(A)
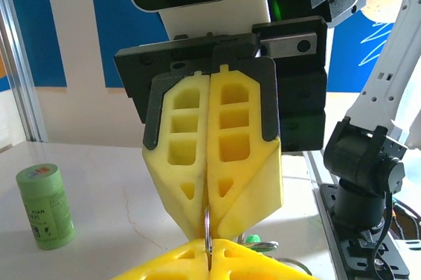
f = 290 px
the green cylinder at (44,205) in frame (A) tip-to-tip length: 116 mm
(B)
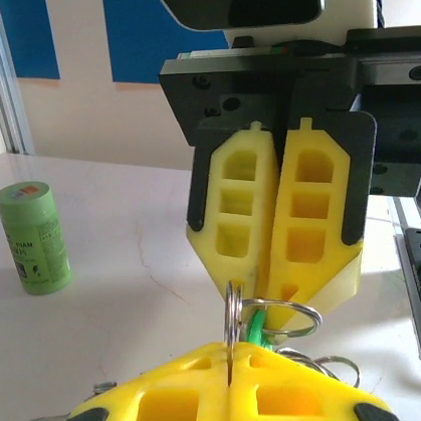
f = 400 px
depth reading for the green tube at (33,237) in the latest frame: 371 mm
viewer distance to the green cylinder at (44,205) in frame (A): 365 mm
